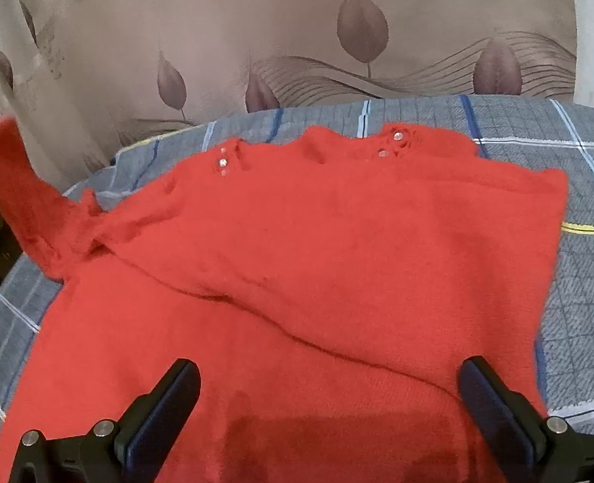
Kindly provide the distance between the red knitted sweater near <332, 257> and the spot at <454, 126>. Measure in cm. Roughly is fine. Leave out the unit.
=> 18
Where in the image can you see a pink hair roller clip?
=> can't see any pink hair roller clip
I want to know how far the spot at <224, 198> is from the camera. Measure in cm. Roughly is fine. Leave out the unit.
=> 25
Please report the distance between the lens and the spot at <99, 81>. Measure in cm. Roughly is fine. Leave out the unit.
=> 39
